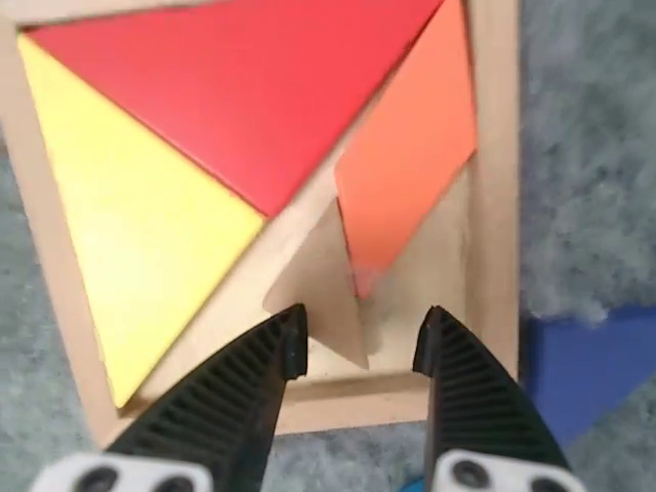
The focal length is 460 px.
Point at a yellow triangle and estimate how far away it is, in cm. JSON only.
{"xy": [124, 227], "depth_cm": 12.5}
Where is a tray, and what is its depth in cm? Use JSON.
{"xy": [492, 205], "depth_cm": 12.0}
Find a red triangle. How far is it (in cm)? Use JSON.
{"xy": [237, 83], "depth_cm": 11.5}
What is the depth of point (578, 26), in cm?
11.4
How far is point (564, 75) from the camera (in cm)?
11.7
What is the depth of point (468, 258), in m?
0.128
